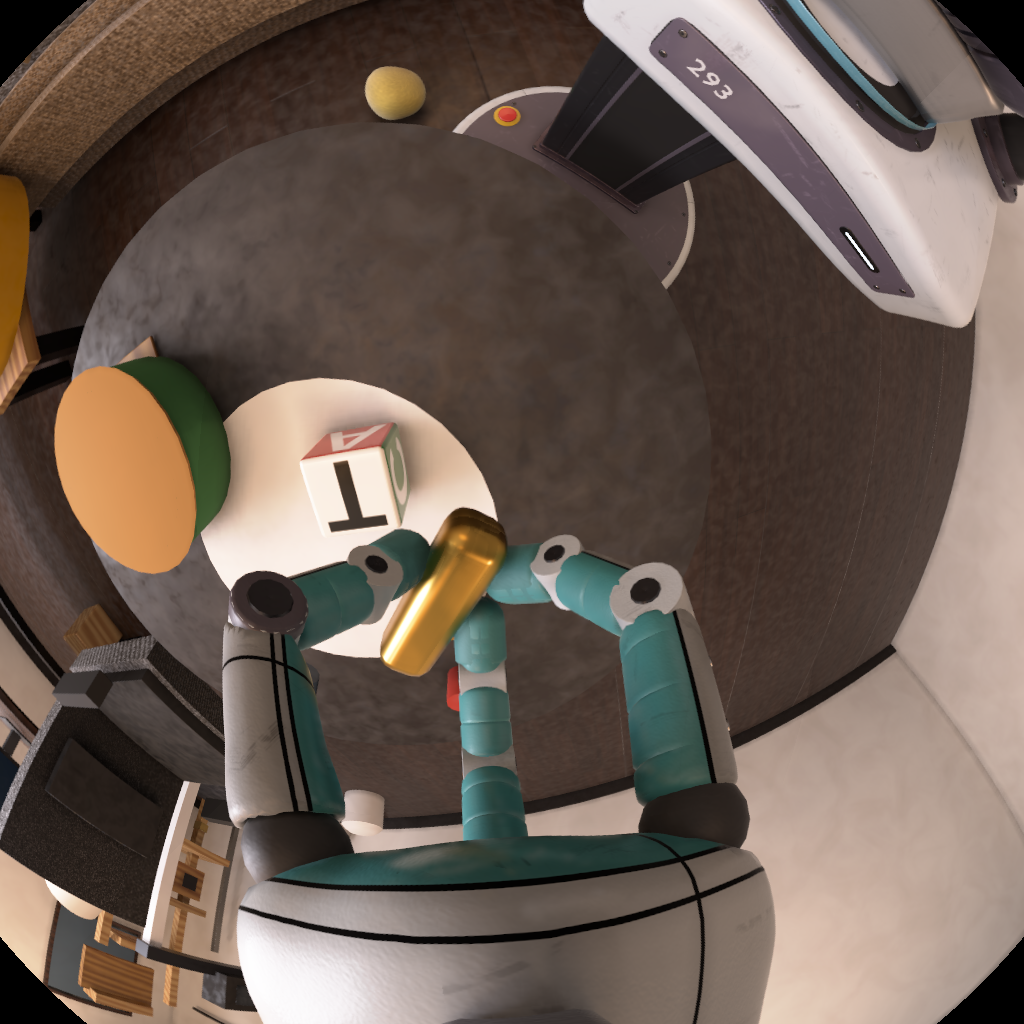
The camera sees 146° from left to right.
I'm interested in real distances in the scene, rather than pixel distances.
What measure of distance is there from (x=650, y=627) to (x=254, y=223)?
0.508m

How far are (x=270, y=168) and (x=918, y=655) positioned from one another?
3975 mm

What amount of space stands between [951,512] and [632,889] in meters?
3.117

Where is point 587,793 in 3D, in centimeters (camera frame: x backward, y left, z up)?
(-213.9, -49.2, -183.6)

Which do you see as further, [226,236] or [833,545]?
[833,545]

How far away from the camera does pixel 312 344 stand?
0.374 meters

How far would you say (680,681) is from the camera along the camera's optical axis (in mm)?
54

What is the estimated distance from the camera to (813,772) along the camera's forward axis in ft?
5.529

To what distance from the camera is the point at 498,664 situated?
0.367 feet

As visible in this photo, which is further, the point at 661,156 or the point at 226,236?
the point at 661,156

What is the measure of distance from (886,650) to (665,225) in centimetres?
353.0

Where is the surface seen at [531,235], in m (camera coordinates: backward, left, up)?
(-0.348, -0.020, 0.287)

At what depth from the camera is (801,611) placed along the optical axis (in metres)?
1.580

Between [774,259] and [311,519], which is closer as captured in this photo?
[311,519]

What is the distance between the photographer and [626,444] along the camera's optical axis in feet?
1.555

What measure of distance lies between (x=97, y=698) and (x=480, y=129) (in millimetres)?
1402

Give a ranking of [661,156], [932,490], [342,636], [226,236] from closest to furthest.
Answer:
[226,236], [661,156], [342,636], [932,490]

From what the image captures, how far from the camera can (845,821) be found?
4.257 ft

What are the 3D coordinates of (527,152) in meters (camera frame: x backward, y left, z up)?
(-0.511, -0.028, 0.639)

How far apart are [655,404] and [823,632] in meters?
2.203

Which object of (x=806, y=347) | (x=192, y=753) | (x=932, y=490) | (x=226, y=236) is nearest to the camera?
(x=226, y=236)

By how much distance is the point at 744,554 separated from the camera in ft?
4.360

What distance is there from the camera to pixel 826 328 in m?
0.936
